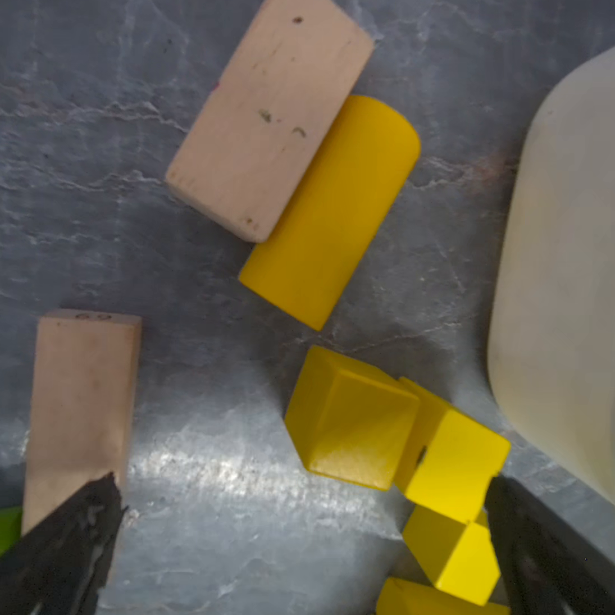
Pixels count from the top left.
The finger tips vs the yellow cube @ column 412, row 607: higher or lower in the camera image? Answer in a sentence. The finger tips are higher in the camera image.
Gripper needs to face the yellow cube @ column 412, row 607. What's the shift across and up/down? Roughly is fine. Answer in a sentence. Correction is 4cm right and 8cm down.
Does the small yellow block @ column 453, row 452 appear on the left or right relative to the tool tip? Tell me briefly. Hmm, right.
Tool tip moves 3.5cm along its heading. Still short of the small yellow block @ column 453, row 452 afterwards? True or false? false
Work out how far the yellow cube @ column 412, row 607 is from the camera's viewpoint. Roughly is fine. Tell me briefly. Somewhere near 14cm.
